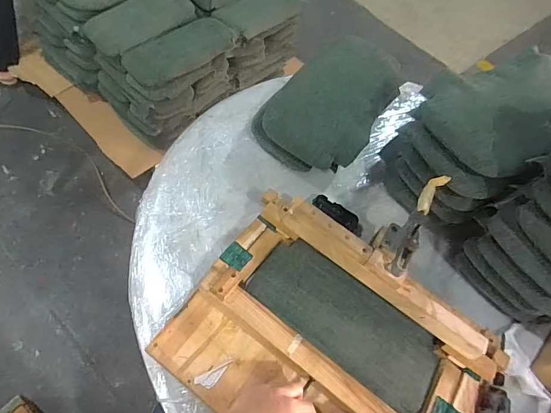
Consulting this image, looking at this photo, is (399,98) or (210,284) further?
(399,98)

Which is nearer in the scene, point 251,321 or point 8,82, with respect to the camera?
point 251,321

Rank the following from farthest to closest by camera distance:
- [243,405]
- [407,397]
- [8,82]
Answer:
[8,82], [407,397], [243,405]

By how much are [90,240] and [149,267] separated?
3.070 ft

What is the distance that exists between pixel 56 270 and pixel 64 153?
0.592m

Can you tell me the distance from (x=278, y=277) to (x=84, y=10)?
1.550 metres

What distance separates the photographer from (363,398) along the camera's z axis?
66.5 centimetres

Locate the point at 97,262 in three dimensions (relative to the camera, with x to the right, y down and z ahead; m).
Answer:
(-0.712, 0.226, 1.498)

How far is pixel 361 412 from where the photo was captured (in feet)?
2.146

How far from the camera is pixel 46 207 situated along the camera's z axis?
1587mm

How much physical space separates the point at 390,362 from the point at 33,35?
7.144ft

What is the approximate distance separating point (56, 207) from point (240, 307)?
1271 millimetres

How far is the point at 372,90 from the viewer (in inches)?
41.40

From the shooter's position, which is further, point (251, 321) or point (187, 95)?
point (187, 95)

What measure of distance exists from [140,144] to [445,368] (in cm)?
146.9

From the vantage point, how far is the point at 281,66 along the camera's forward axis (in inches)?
84.50

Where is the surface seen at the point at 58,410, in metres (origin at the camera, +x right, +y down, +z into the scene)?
(-0.722, 0.676, 1.229)

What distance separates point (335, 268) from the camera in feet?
2.504

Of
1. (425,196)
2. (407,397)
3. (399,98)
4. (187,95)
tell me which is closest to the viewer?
(407,397)

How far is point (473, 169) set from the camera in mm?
746

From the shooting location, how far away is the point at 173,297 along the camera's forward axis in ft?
2.442

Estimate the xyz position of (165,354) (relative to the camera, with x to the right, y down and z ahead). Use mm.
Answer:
(-194, 259, 664)

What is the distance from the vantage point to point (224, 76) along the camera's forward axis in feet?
5.763
